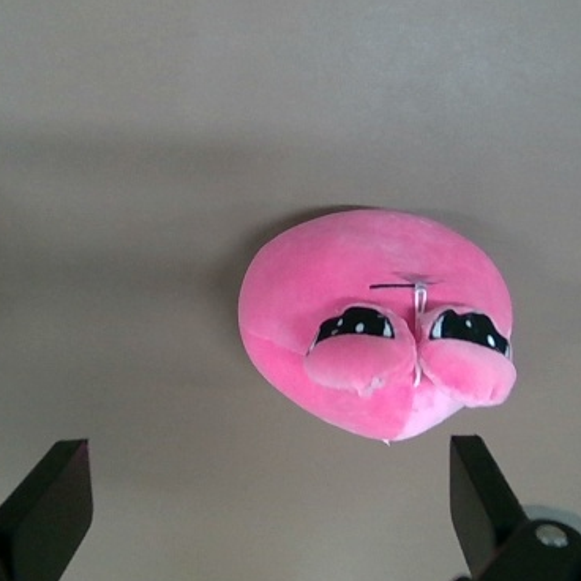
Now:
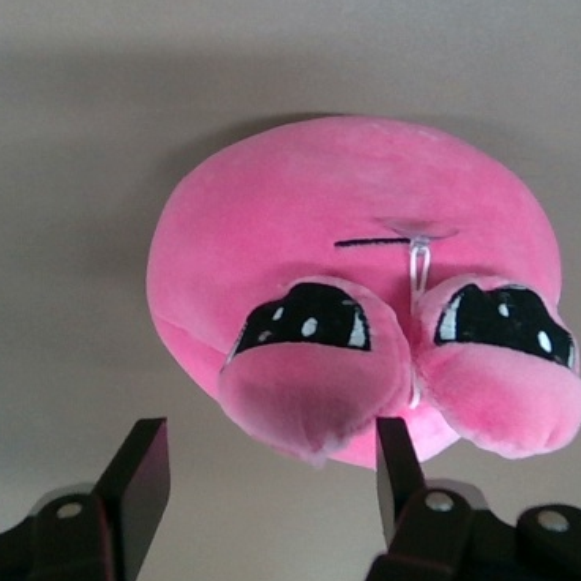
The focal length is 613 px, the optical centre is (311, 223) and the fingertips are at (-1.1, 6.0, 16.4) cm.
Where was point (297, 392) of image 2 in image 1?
[356, 357]
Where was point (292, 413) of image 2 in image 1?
[353, 367]
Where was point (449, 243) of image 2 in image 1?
[438, 288]
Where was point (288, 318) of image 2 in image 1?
[346, 323]
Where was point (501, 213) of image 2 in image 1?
[471, 273]
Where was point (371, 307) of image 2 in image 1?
[394, 318]
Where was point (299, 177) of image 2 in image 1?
[346, 246]
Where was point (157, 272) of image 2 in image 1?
[250, 305]
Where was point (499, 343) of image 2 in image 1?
[464, 339]
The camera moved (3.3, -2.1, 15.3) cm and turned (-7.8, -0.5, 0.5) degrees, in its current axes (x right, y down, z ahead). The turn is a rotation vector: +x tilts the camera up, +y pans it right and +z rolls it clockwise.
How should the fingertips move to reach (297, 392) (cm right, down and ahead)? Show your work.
Same point in image 1: (356, 357)
Lens distortion: small
Without the rotation = (356, 357) rotated by (7.8, 0.5, -0.5) degrees = (361, 271)
Parallax in y = 271 − 392 = -121 px
Pixels from centre = 271 − 223 = 48 px
Depth = (focal length × move down − pixels from centre × move ahead) ÷ parallax = (613 × (-2.1) − 48 × 15.3) ÷ (-121) = (-1287.3 − 734.4) ÷ (-121) = -2021.7 ÷ (-121) = 16.7 cm
Right of the camera = (x − centre x) × depth ÷ focal length = (297 − 311) × 16.7 ÷ 613 = -0.4 cm
Down from the camera = (y − centre y) × depth ÷ focal length = (392 − 223) × 16.7 ÷ 613 = 4.6 cm
From the fingertips = (right, down, depth) − fingertips = (-0.4, 4.6, 16.7) − (-1.1, 6.0, 16.4) = (0.7, -1.4, 0.3) cm
Between the fingers? maybe
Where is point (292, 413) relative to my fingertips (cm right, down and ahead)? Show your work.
Same point in image 1: (353, 367)
Lens distortion: small
Without the rotation = (353, 367) rotated by (7.8, 0.5, -0.5) degrees = (358, 281)
Parallax in y = 281 − 413 = -132 px
Pixels from centre = 281 − 223 = 58 px
Depth = (focal length × move down − pixels from centre × move ahead) ÷ parallax = (613 × (-2.1) − 58 × 15.3) ÷ (-132) = (-1287.3 − 887.4) ÷ (-132) = -2174.7 ÷ (-132) = 16.5 cm
Right of the camera = (x − centre x) × depth ÷ focal length = (292 − 311) × 16.5 ÷ 613 = -0.5 cm
Down from the camera = (y − centre y) × depth ÷ focal length = (413 − 223) × 16.5 ÷ 613 = 5.1 cm
From the fingertips = (right, down, depth) − fingertips = (-0.5, 5.1, 16.5) − (-1.1, 6.0, 16.4) = (0.6, -0.9, 0.1) cm
Between the fingers? yes
